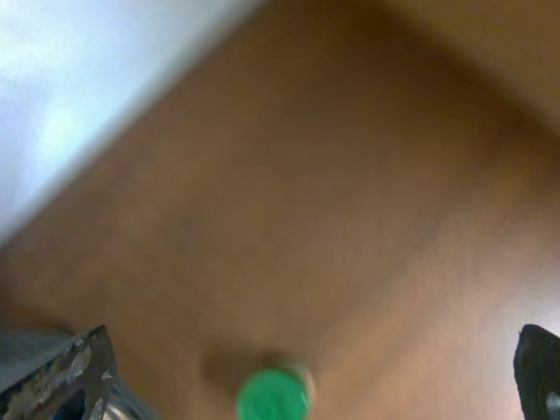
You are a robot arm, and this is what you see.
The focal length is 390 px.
In the approach direction, what's the distance between the fingertips and the green-lidded jar?
A) 0.19 m B) 0.29 m C) 0.43 m
A) 0.19 m
L/R offset to the green-lidded jar from the tips?
A) right: 0.04 m B) left: 0.04 m
B) left: 0.04 m
Which vertical way does the arm shift, in its camera's picture, to aim straight at the green-lidded jar?
A) down B) up
A) down
